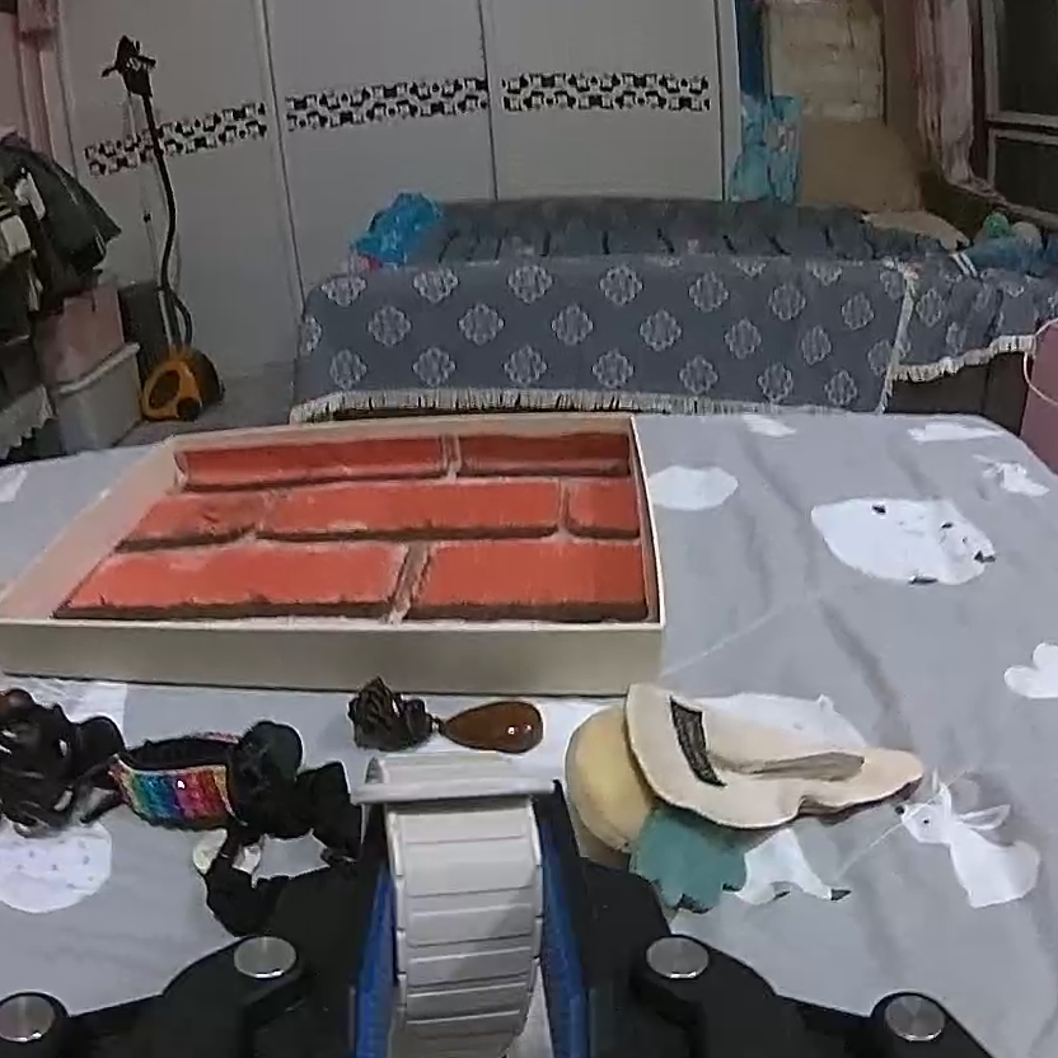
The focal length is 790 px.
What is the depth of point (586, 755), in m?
0.24
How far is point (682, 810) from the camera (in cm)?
22.2
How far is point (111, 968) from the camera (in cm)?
22.0
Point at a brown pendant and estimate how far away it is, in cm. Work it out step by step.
Position in the image: (504, 728)
Edge pixels: (440, 726), (543, 726)
Size in pixels = 543 - 440 = 103 px
Real size ≈ 4.0 cm
Depth = focal length × real size / size in pixels = 790 × 4.0 / 103 = 30.7 cm
